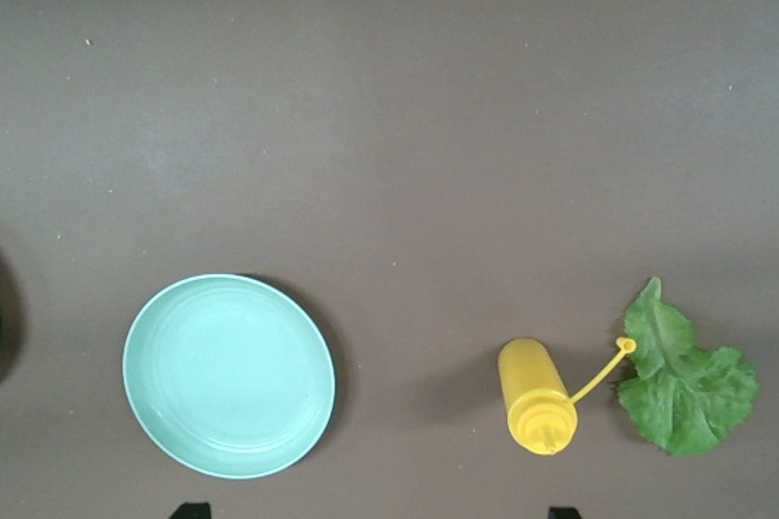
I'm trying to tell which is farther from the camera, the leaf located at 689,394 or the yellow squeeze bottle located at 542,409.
The leaf is more distant.

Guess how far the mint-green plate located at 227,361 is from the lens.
Looks like 53.8 centimetres.

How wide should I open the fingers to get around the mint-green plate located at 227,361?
19.7 centimetres or so.

